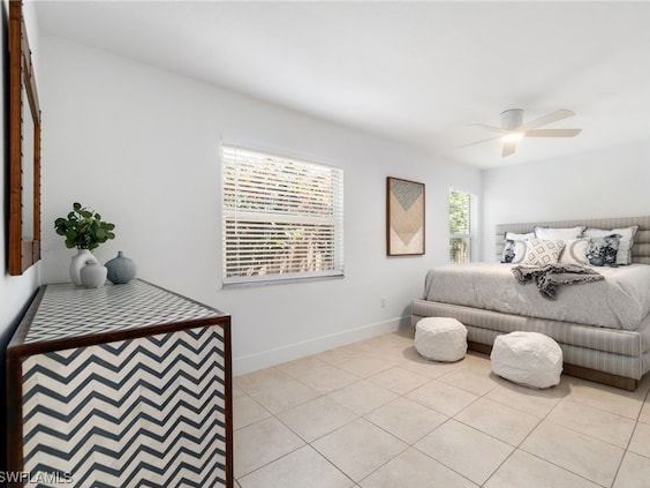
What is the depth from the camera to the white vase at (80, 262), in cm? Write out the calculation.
Edge pixels: (91, 252), (71, 281)
Actual size across the line of sight ~ 20.0 cm
Size in pixels = sqrt((91 - 71)**2 + (281 - 252)**2) = 35 px
Focal length ~ 330 px
Depth = focal length * actual size / size in pixels = 330 * 20.0 / 35 = 188.6 cm
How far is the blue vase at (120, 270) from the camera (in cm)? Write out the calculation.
Edge pixels: (120, 251), (120, 284)
Actual size across the line of sight ~ 19.3 cm
Size in pixels = 284 - 251 = 33 px
Depth = focal length * actual size / size in pixels = 330 * 19.3 / 33 = 193.0 cm
